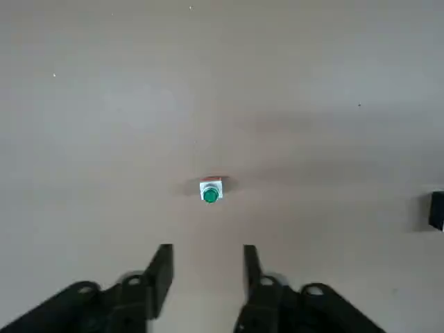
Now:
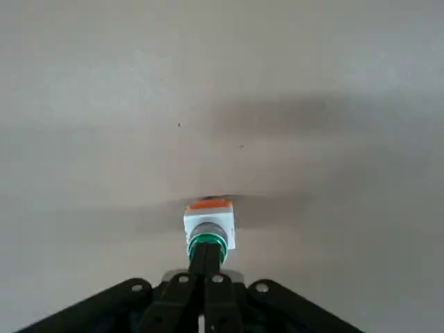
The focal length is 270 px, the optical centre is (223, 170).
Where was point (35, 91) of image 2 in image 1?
[129, 127]
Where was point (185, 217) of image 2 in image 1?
[200, 183]
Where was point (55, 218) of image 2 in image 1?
[134, 188]
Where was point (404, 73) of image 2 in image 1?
[298, 119]
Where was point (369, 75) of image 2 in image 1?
[283, 120]
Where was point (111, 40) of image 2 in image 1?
[166, 104]
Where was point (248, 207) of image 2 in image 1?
[229, 182]
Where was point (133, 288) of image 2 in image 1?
on the gripper
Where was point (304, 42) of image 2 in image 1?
[253, 105]
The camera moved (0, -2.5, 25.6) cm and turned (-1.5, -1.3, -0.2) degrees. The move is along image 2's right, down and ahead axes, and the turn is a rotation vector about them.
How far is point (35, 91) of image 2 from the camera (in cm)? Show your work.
In image 1: (129, 127)
Lens distortion: small
With the camera's turn undone = (129, 127) rotated by (1.5, 1.3, 0.2) degrees = (136, 120)
Disparity in x = 136 − 35 = 101 px
Pixels from centre = 136 − 223 = -87 px
Depth = (focal length × move right − pixels from centre × move ahead) ÷ disparity = (270 × 0 − (-87) × 25.6) ÷ 101 = (0 − (-2227.2)) ÷ 101 = 2227.2 ÷ 101 = 22.1 cm
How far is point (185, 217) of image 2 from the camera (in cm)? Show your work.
In image 1: (200, 183)
Lens distortion: small
With the camera's turn undone = (200, 183) rotated by (1.5, 1.3, 0.2) degrees = (206, 176)
Disparity in y = 176 − 217 = -41 px
Pixels from centre = 176 − 170 = 6 px
Depth = (focal length × move down − pixels from centre × move ahead) ÷ disparity = (270 × (-2.5) − 6 × 25.6) ÷ (-41) = (-675 − 153.6) ÷ (-41) = -828.6 ÷ (-41) = 20.2 cm
